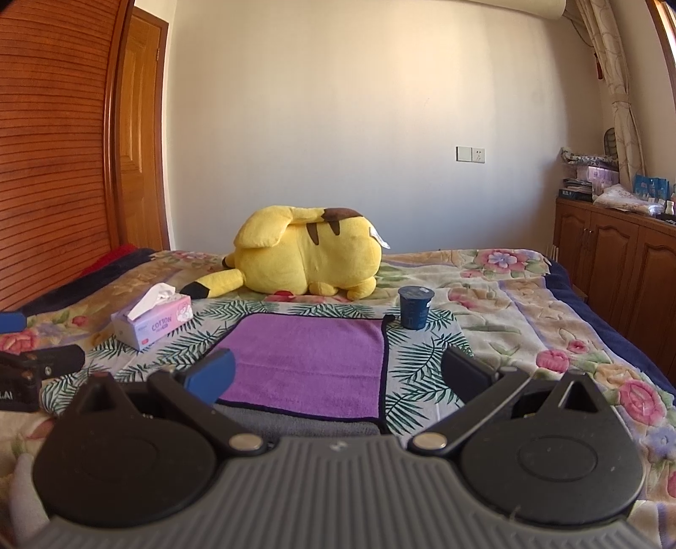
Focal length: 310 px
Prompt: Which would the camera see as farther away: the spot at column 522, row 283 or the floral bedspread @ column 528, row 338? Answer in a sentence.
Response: Out of the spot at column 522, row 283 and the floral bedspread @ column 528, row 338, the one further from the camera is the spot at column 522, row 283.

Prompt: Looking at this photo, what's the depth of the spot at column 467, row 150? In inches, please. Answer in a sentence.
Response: The spot at column 467, row 150 lies at roughly 61 in from the camera.

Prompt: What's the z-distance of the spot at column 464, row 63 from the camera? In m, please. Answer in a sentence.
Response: From the viewpoint of this photo, the spot at column 464, row 63 is 1.38 m away.

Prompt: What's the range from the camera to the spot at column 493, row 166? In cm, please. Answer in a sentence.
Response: The distance from the camera to the spot at column 493, row 166 is 155 cm.

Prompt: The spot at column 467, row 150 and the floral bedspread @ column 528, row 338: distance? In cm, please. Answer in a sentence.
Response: The direct distance between the spot at column 467, row 150 and the floral bedspread @ column 528, row 338 works out to 136 cm.

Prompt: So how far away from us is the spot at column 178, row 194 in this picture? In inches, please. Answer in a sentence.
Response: The spot at column 178, row 194 appears at a camera distance of 73 in.

